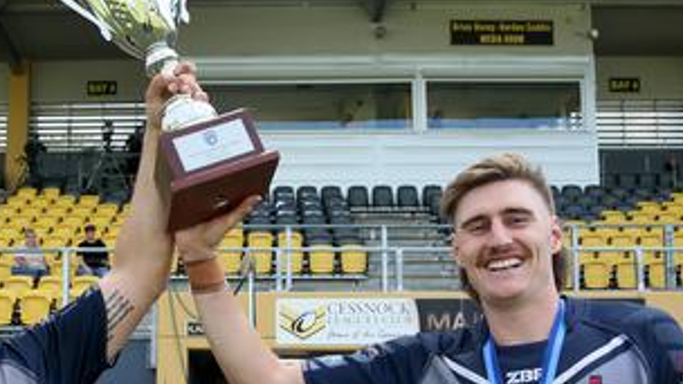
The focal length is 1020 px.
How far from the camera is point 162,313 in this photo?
12.7 m

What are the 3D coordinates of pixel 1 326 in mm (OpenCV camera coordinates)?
(-4209, 1659, 12279)

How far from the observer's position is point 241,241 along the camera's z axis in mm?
16371

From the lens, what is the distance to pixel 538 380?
2.04 meters

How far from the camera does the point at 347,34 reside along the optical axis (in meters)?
20.7

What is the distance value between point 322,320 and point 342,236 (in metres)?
3.83

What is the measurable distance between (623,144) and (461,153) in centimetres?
538

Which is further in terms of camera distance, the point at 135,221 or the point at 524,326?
the point at 135,221

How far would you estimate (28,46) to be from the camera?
73.0ft

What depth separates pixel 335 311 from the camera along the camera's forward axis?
1296 cm

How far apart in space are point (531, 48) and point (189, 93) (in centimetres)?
1888

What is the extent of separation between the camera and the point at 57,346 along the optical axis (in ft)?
7.73

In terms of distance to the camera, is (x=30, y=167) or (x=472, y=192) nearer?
(x=472, y=192)

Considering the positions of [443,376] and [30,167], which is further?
[30,167]

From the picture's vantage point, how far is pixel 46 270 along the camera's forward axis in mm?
13828

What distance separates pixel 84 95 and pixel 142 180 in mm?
21119

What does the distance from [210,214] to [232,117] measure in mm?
244

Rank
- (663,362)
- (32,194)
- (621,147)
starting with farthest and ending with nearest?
1. (621,147)
2. (32,194)
3. (663,362)

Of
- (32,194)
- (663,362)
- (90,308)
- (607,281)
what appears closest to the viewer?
(663,362)

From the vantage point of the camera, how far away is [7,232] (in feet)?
56.8

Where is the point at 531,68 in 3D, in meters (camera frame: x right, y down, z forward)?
(3.74, -2.42, 20.78)

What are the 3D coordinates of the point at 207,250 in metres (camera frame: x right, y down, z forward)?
(-0.33, 0.14, 2.48)

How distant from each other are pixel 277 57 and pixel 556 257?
1850cm
